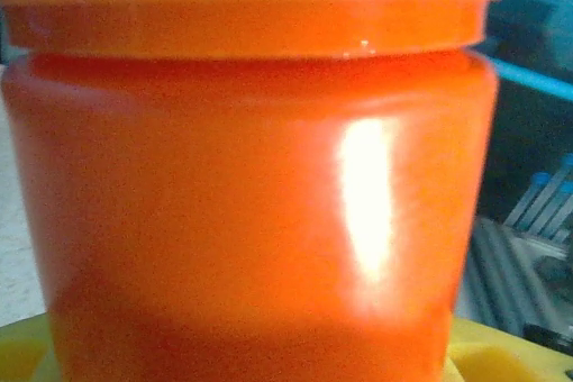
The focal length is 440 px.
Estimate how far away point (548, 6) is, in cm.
51.3
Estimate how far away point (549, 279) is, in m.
0.529
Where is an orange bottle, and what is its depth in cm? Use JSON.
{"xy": [251, 178], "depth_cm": 4.1}
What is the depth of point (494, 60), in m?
0.550
